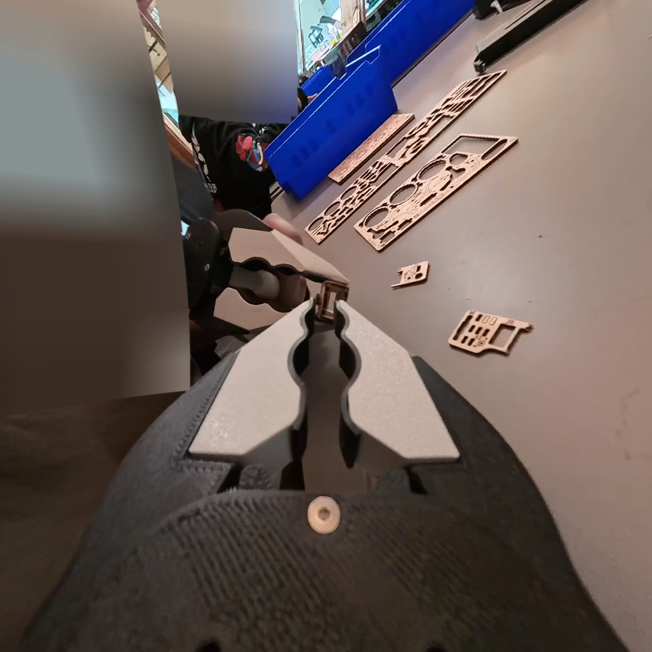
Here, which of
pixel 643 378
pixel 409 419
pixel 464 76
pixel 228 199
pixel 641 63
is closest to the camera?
pixel 409 419

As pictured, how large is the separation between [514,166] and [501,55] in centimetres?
30.6

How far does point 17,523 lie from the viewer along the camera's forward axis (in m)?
0.141

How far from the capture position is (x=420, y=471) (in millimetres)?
61

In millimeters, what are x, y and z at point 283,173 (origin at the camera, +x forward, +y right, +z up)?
(569, -89, 318)

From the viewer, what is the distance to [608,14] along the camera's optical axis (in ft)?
0.963

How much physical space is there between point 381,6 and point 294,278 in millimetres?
4726

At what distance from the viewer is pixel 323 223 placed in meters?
0.444

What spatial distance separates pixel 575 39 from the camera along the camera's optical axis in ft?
0.996

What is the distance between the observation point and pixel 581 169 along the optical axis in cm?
20.0

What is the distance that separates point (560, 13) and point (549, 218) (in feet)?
1.306

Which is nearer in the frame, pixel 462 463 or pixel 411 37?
pixel 462 463

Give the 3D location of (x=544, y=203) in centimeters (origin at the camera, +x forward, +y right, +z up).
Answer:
(20.3, 16.2, 9.1)

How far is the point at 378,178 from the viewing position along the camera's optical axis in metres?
0.415

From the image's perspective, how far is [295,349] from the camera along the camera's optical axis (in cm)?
9.8

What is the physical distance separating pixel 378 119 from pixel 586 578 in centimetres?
68.7

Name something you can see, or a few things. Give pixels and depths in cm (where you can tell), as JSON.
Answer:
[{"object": "sub-assembly", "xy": [333, 294]}, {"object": "blue bin", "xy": [335, 130], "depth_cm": 54.8}]

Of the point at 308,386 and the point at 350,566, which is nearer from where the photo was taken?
the point at 350,566
